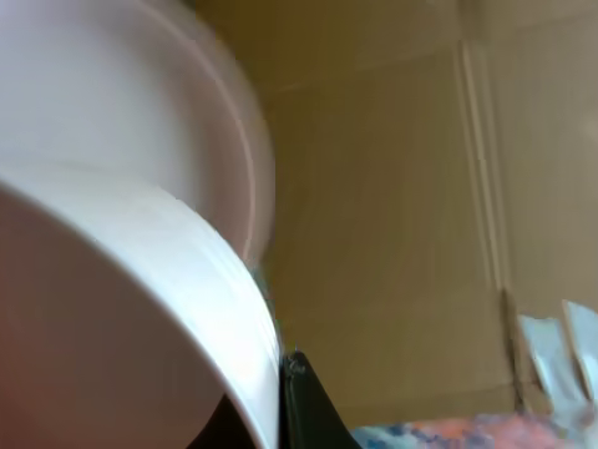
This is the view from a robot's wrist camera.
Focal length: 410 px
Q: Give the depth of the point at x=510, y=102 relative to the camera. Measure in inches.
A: 23.3
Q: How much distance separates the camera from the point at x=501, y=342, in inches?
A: 26.6
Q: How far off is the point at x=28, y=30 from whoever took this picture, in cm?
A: 15.8
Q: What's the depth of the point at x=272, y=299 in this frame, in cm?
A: 67.9
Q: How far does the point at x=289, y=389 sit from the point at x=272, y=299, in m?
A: 0.616
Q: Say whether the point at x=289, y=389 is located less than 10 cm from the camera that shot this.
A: yes
